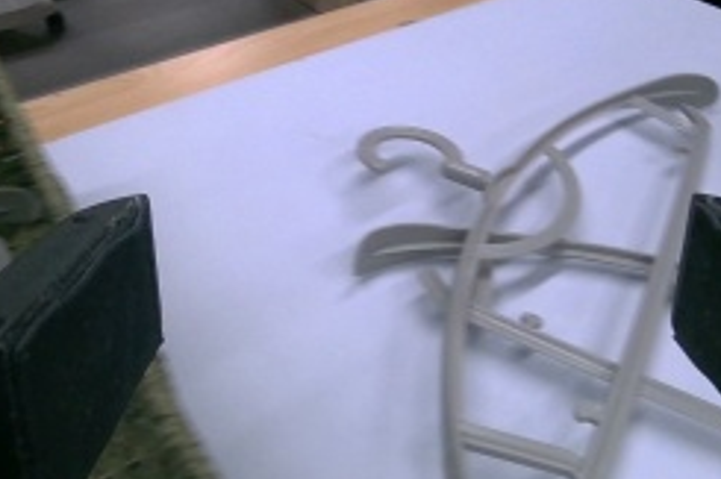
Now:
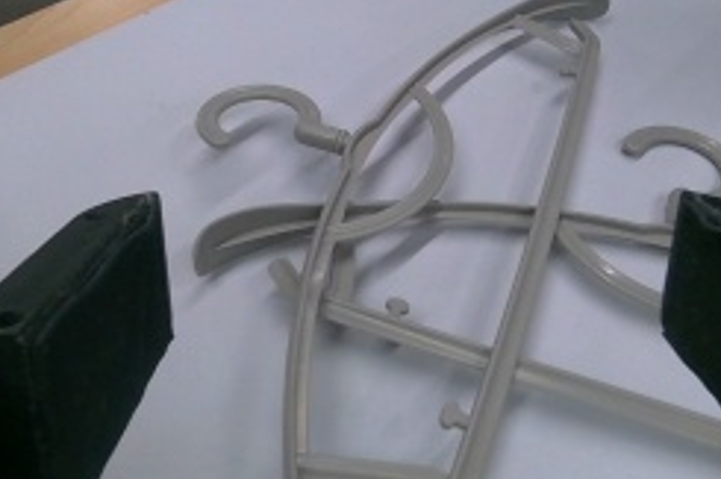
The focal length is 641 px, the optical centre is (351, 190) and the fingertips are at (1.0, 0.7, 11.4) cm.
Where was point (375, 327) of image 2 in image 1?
[513, 334]
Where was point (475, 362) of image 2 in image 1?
[603, 374]
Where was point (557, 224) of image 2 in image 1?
[674, 272]
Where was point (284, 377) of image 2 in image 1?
[439, 360]
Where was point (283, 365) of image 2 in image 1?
[438, 351]
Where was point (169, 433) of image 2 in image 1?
[329, 402]
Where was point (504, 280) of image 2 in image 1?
[624, 313]
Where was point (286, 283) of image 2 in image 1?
[435, 289]
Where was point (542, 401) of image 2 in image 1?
[661, 420]
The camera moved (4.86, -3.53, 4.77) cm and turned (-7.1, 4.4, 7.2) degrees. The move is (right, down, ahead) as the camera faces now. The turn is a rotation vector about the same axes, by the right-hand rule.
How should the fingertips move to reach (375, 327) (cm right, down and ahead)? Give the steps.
Same point in image 1: (513, 334)
Lens distortion: small
Without the rotation = (513, 334) rotated by (7.1, -4.4, -7.2) degrees = (470, 233)
Disparity in x = 470 - 375 = 95 px
Pixels from centre = 470 - 351 = 119 px
Depth = (focal length * move right - pixels from centre * move ahead) / disparity = (641 * 4.86 - 119 * 4.77) / 95 = (3115.26 - 567.63) / 95 = 2547.63 / 95 = 26.8 cm
Right of the camera = (x - centre x) * depth / focal length = (375 - 351) * 26.8 / 641 = 1.0 cm
Down from the camera = (y - centre y) * depth / focal length = (327 - 190) * 26.8 / 641 = 5.7 cm
From the fingertips = (right, down, depth) - fingertips = (1.0, 5.7, 26.8) - (1.0, 0.7, 11.4) = (0.0, 5.0, 15.4) cm
Between the fingers? no
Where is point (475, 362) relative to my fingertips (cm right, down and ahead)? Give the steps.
Same point in image 1: (603, 374)
Lens distortion: small
Without the rotation = (603, 374) rotated by (7.1, -4.4, -7.2) degrees = (558, 259)
Disparity in y = 259 - 362 = -103 px
Pixels from centre = 259 - 190 = 69 px
Depth = (focal length * move down - pixels from centre * move ahead) / disparity = (641 * (-3.53) - 69 * 4.77) / (-103) = (-2262.73 - 329.13) / (-103) = -2591.86 / (-103) = 25.2 cm
Right of the camera = (x - centre x) * depth / focal length = (475 - 351) * 25.2 / 641 = 4.9 cm
Down from the camera = (y - centre y) * depth / focal length = (362 - 190) * 25.2 / 641 = 6.8 cm
From the fingertips = (right, down, depth) - fingertips = (4.9, 6.8, 25.2) - (1.0, 0.7, 11.4) = (3.9, 6.1, 13.8) cm
Between the fingers? no
